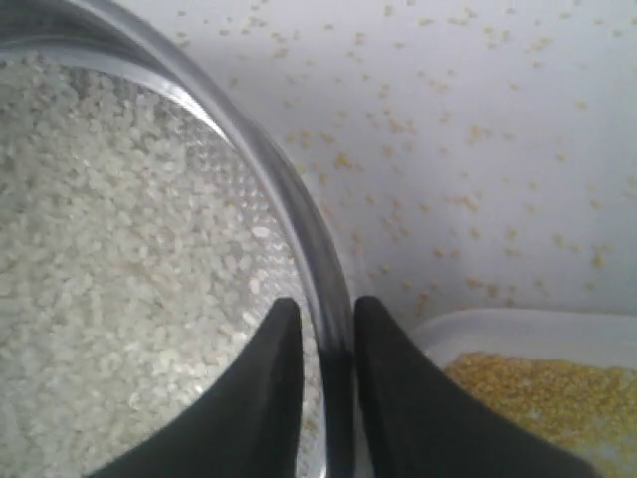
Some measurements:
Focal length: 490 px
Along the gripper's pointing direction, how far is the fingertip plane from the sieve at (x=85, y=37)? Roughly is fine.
5 centimetres
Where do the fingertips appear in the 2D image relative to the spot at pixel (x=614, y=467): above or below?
above
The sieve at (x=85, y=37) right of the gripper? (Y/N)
N
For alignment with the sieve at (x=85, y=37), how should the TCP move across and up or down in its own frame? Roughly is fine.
7 centimetres to the left, 7 centimetres up
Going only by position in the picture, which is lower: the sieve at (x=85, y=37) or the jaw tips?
the jaw tips
